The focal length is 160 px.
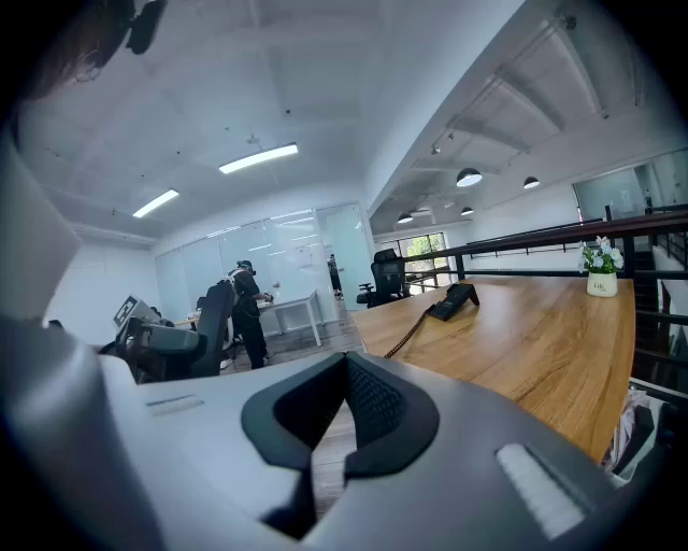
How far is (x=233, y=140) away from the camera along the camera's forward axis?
6.128ft

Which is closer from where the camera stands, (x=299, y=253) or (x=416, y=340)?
(x=416, y=340)

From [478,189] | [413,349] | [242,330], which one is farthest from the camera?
[478,189]

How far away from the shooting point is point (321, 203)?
3.226 metres

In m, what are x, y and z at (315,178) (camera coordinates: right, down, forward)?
(-0.683, -2.056, 3.199)

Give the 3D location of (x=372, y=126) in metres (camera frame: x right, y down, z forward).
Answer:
(0.414, -2.381, 2.096)

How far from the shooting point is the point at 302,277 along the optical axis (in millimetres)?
3192

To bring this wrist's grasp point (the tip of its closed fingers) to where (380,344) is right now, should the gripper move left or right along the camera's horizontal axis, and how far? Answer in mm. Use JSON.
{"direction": "right", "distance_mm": 118}

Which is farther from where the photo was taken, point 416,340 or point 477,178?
point 477,178

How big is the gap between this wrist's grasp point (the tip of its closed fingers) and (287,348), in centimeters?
273.6

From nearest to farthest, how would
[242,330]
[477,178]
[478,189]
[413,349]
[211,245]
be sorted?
[413,349], [242,330], [477,178], [211,245], [478,189]

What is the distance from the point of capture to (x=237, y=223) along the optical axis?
119.65 inches

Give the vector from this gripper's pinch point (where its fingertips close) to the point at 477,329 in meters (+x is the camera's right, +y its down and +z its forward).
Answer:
(0.412, 0.124, 0.301)

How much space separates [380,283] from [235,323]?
203.0cm

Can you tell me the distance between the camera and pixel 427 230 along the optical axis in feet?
19.018

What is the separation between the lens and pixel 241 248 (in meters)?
3.055

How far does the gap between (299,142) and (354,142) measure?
104.3 cm

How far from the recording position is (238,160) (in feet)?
5.920

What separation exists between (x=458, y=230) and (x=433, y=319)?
6886 millimetres

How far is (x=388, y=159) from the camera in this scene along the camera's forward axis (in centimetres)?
199.3

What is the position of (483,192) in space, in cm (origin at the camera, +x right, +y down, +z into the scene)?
(496.0, -294.2, 451.9)

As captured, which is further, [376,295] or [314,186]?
[314,186]

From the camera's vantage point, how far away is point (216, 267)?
2.981 metres

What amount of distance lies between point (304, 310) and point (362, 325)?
2713mm

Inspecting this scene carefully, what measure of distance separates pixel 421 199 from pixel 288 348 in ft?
20.675

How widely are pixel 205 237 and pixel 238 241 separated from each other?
0.886 meters

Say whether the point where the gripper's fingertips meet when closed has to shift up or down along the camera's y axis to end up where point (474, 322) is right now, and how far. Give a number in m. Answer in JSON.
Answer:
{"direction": "down", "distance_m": 0.115}
